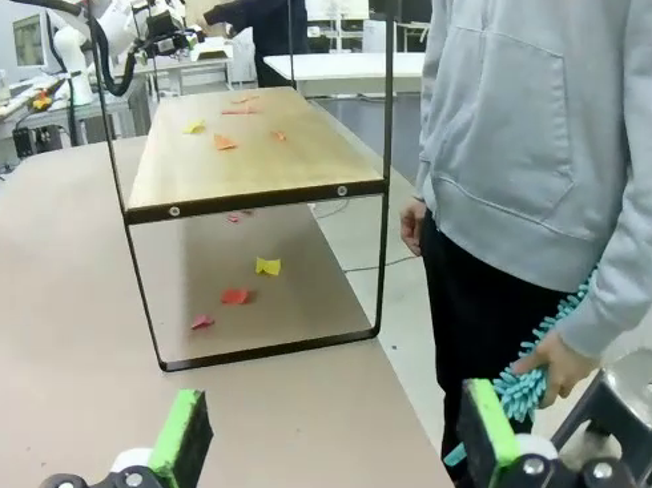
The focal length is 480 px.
Query: Next: the spot at (166, 365) or the spot at (433, 222), which is closer to the camera?
Result: the spot at (166, 365)
Query: Checking: how far is the spot at (269, 350) from my camera right now? Answer in centimeters. A rough figure will do. Don't use digits.
Result: forty-three centimetres
Query: Is the spot at (650, 224) less than 60 centimetres out from the lens? (yes/no)
Result: yes
Query: So how far away from us is the spot at (546, 81) in this picture? Answer in centimeters. A rough figure will do. Don't use digits.
Result: forty-six centimetres
